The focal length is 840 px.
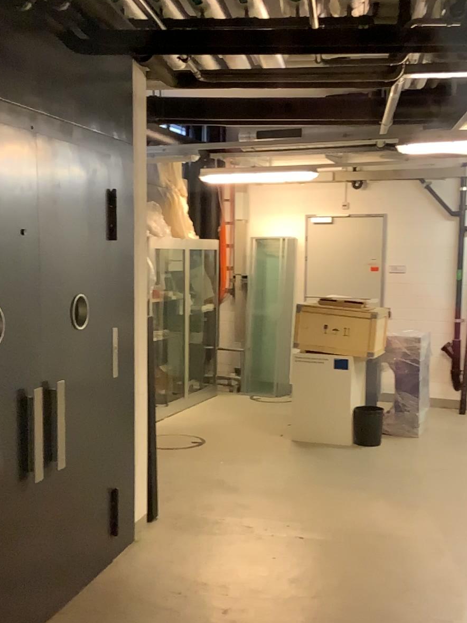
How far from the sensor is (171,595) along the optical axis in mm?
4508

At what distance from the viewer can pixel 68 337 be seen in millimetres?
4589

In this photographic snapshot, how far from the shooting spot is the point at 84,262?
4.72 meters

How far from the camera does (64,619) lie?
13.9ft

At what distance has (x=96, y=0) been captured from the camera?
2.38 meters

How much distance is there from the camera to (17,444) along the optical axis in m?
4.09
